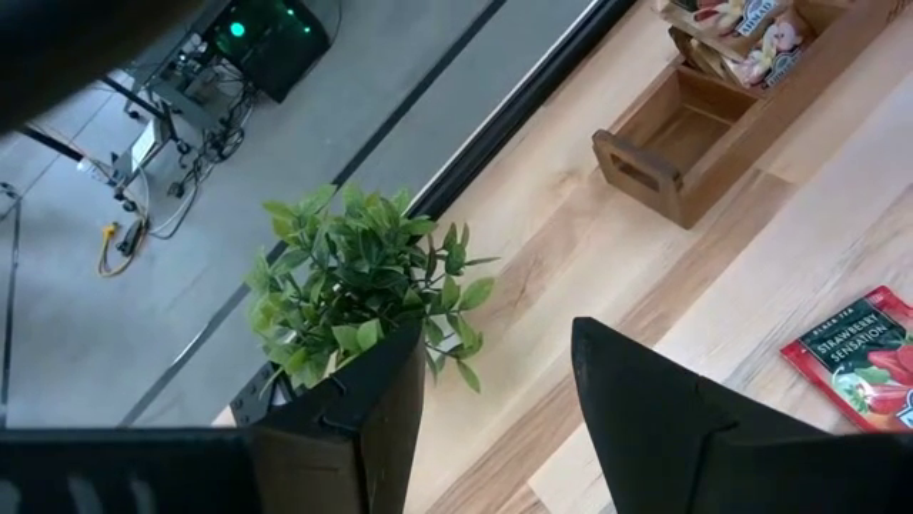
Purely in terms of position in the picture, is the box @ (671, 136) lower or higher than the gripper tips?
higher
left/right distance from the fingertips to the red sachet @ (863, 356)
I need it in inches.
right: 8.2 inches
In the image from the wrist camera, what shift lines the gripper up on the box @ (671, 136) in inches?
right: 6.0 inches; up: 1.0 inches
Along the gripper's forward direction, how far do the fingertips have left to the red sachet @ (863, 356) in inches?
about 4.7 inches
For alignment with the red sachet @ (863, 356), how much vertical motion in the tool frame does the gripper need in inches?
down: 3.1 inches
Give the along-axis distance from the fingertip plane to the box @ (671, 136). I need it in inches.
about 10.7 inches
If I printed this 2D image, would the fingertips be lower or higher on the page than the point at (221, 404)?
higher
